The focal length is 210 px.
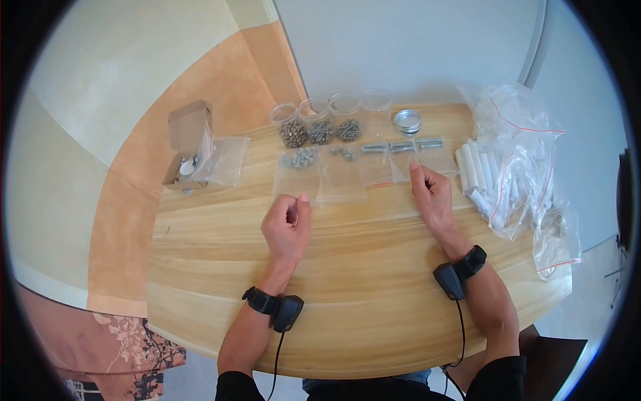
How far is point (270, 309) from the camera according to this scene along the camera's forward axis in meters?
0.30

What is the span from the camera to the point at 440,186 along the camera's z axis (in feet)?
0.93

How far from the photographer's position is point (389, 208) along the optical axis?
0.37 m

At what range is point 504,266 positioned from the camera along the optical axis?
0.25 metres

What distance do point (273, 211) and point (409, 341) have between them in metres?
0.32

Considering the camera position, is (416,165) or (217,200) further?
(217,200)

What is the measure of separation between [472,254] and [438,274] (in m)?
0.07

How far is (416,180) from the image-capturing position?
0.983 ft

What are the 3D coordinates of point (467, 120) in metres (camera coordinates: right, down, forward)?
(0.391, -0.211, 0.405)

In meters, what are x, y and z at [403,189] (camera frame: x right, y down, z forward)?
(0.165, -0.021, 0.379)

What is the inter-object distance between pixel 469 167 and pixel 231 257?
21.07 inches

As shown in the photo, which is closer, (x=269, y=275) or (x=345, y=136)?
(x=269, y=275)

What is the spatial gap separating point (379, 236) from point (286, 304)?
199mm

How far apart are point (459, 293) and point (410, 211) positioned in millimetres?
182

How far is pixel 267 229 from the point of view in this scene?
31.1 centimetres

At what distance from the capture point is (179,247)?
441 mm

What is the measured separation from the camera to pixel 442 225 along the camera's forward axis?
0.28 meters

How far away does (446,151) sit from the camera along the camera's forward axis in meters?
0.38

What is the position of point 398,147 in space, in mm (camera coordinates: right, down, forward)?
(170, -114, 407)

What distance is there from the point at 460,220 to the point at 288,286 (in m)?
0.35
